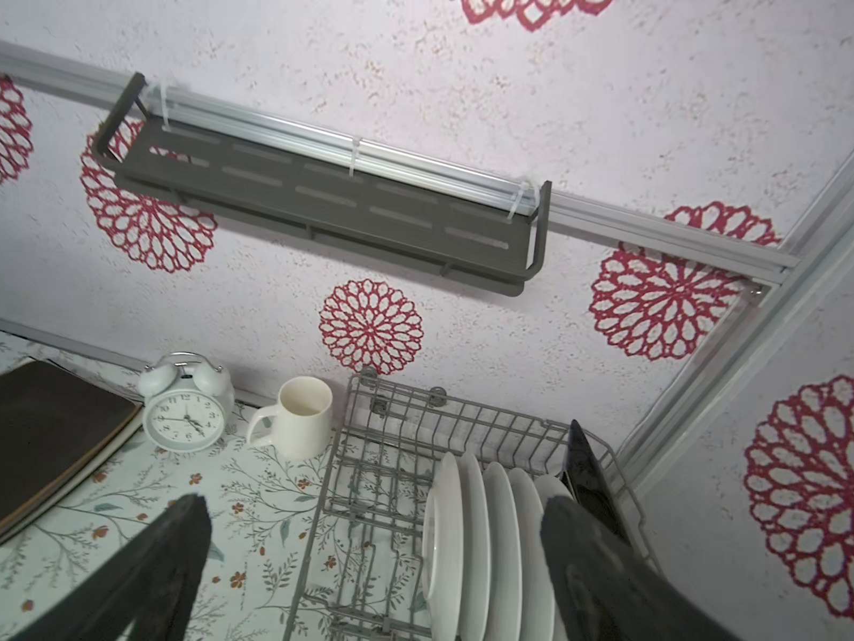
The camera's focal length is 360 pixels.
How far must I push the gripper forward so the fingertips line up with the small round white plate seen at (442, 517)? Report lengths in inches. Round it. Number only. 7
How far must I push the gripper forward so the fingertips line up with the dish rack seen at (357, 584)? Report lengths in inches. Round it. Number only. 7
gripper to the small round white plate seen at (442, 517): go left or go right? right
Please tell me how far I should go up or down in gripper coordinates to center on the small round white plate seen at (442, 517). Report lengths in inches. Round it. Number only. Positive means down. 10
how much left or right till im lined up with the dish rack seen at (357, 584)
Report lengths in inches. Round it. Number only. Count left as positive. 1
